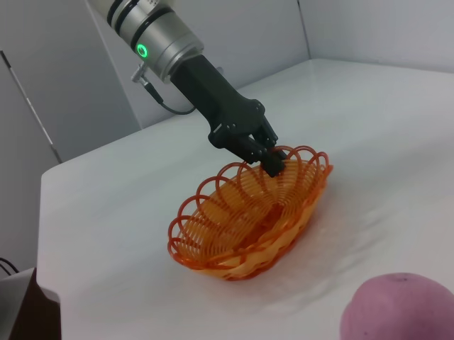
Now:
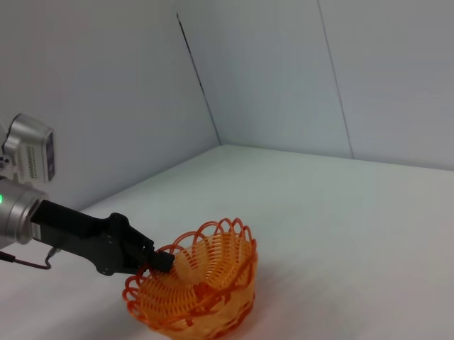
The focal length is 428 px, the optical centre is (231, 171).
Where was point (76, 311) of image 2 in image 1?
[172, 209]
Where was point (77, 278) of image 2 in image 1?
[171, 181]
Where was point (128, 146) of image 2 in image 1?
[216, 58]
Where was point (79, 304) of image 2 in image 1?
[174, 203]
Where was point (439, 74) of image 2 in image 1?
out of view
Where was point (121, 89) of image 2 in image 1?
out of view
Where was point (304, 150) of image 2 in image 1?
[410, 64]
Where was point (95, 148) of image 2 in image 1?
hidden
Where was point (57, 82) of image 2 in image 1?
out of view
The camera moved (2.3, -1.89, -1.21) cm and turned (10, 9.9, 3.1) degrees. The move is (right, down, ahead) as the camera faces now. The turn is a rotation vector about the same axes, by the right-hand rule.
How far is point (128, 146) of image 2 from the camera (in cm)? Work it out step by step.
Match in image 1: (216, 58)
Lens distortion: small
With the camera's turn undone = (216, 58) rotated by (-10, -9.9, -3.1) degrees = (138, 137)
Shift in x = 138 - 128 = 10 px
Pixels from centre = 138 - 231 = -93 px
Depth = (focal length * move right - pixels from centre * move ahead) / shift = (428 * 2.3 - (-93) * (-1.21)) / 10 = (984.4 - 112.53) / 10 = 871.87 / 10 = 87.2 cm
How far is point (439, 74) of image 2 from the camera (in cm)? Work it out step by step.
Match in image 1: out of view, so can't triangulate
Depth by eye ~ 47.1 cm
